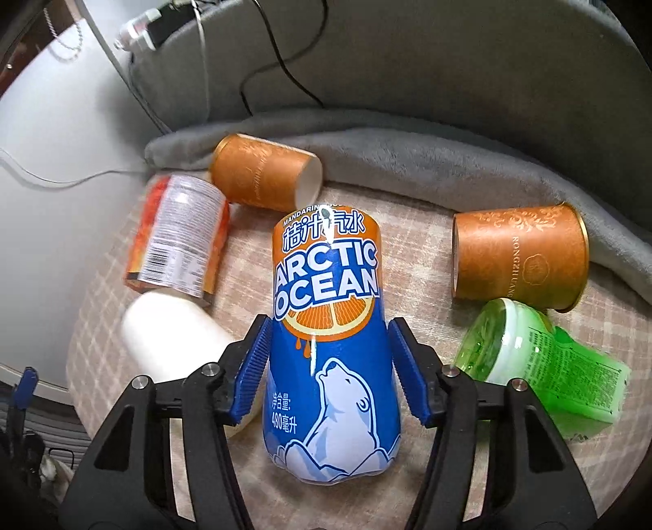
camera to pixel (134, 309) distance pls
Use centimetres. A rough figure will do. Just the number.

13

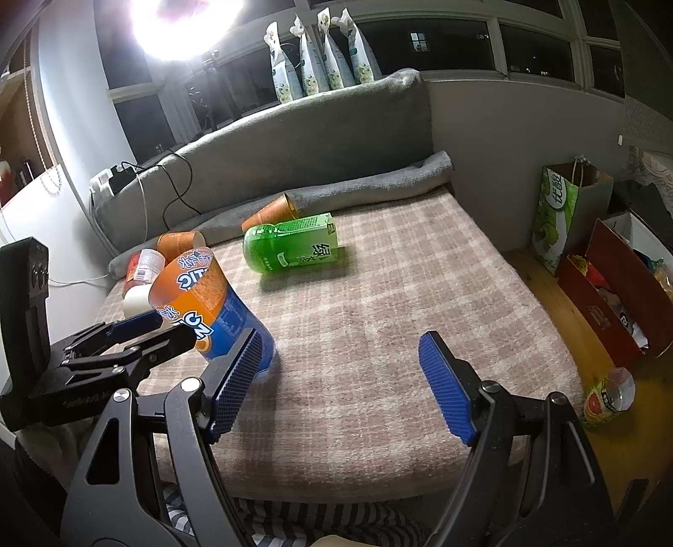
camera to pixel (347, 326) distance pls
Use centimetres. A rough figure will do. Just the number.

26

